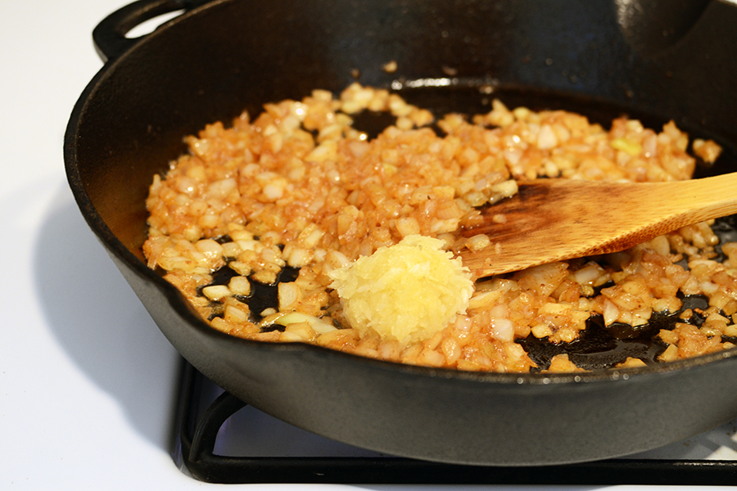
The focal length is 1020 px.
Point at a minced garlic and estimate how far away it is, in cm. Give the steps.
Location: (404, 289)
Edge pixels: (341, 297), (472, 282)
Apparent span = sqrt((472 - 341)**2 + (297 - 282)**2) = 132 px
Physical span ~ 4.6 cm
Distance = focal length * physical span / apparent span = 1020 * 4.6 / 132 = 35.5 cm
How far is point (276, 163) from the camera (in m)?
0.456
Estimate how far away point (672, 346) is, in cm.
37.3
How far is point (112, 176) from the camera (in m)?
0.416
